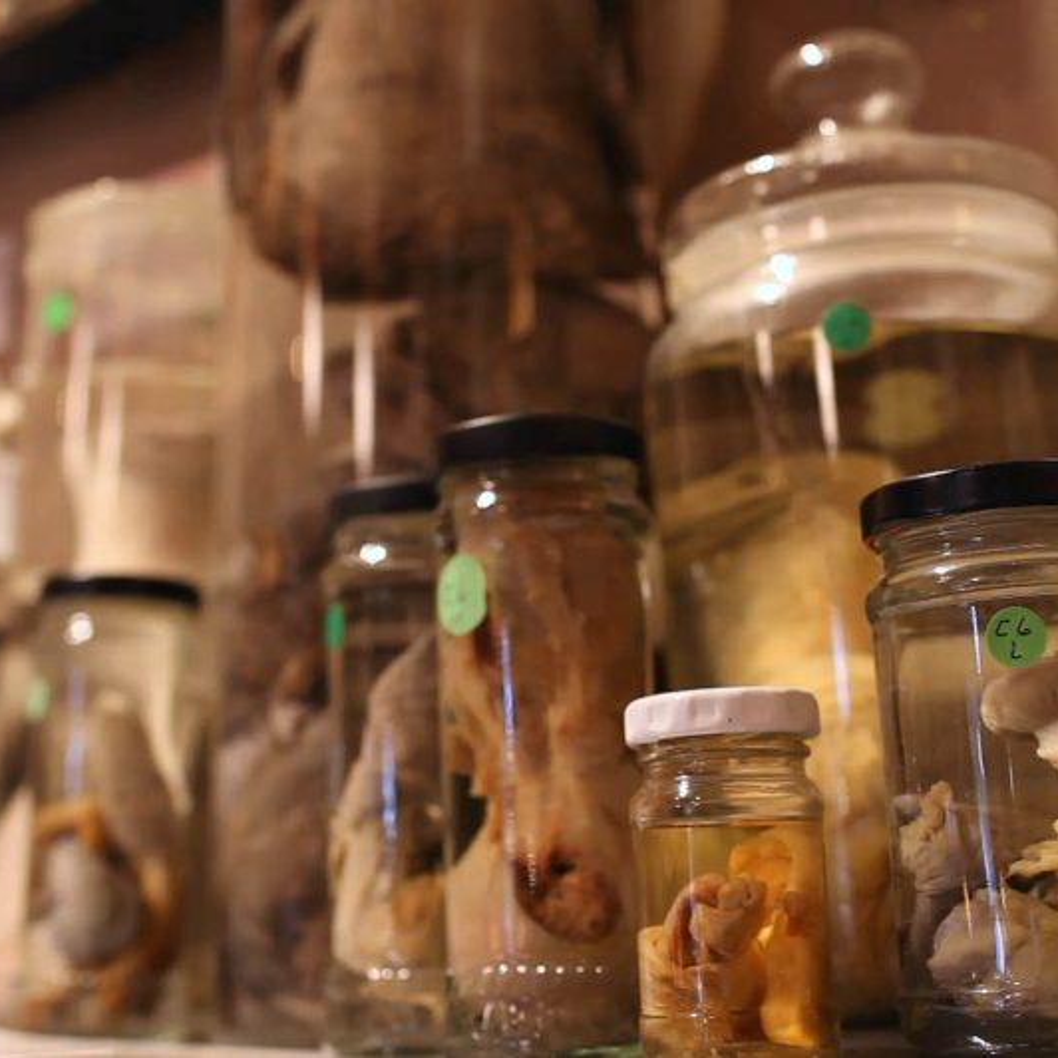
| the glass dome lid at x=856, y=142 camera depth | 28.9 in. |
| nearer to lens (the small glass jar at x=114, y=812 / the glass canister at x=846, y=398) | The glass canister. |
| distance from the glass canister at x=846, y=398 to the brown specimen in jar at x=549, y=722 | 5.0 in. |
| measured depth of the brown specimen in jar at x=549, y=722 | 25.3 in. |
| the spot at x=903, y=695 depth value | 24.3 in. |
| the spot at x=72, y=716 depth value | 33.0 in. |
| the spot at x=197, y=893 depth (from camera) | 32.9 in. |
